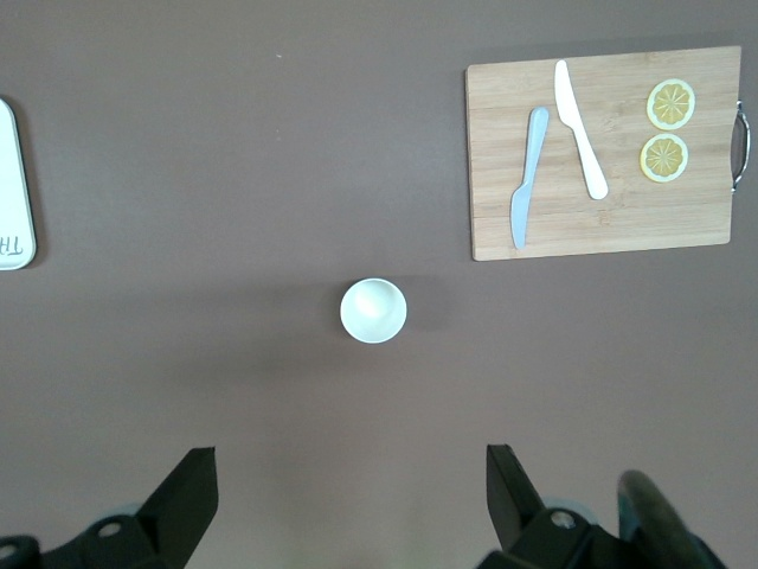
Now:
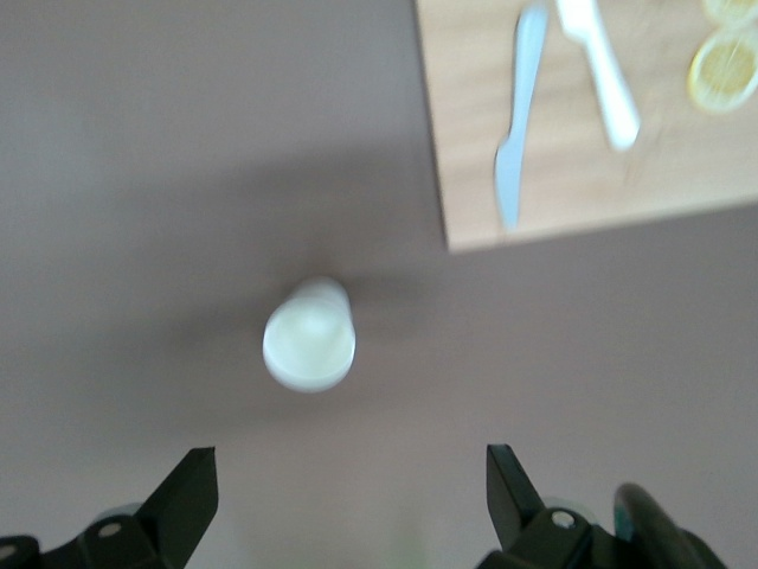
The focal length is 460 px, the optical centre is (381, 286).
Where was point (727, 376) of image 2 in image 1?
[679, 384]
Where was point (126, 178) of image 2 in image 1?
[254, 186]
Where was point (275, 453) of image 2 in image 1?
[320, 417]
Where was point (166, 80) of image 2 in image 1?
[296, 125]
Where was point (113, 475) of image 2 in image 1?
[184, 425]
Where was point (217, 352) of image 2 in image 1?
[291, 324]
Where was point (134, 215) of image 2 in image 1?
[253, 213]
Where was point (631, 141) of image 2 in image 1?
[603, 197]
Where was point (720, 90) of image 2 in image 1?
[661, 168]
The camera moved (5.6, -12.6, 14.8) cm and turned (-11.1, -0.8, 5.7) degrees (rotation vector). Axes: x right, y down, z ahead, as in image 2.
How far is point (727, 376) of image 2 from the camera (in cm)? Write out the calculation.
In image 1: (679, 384)
Lens distortion: small
With the camera's turn undone = (679, 384) rotated by (11.1, 0.8, -5.7) degrees = (687, 264)
Shift in y = 264 - 376 = -112 px
Pixels from centre = 264 - 286 = -22 px
Depth = (focal length × move down - pixels from centre × move ahead) / shift = (460 × (-12.6) - (-22) × 14.8) / (-112) = (-5796 - (-325.6)) / (-112) = -5470.4 / (-112) = 48.8 cm
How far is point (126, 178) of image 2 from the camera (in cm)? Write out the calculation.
In image 1: (254, 186)
Lens distortion: small
With the camera's turn undone = (254, 186) rotated by (11.1, 0.8, -5.7) degrees = (239, 102)
Shift in x = 239 - 126 = 113 px
Pixels from centre = 239 - 381 = -142 px
Depth = (focal length × move right - pixels from centre × move ahead) / shift = (460 × 5.6 - (-142) × 14.8) / 113 = (2576 - (-2101.6)) / 113 = 4677.6 / 113 = 41.4 cm
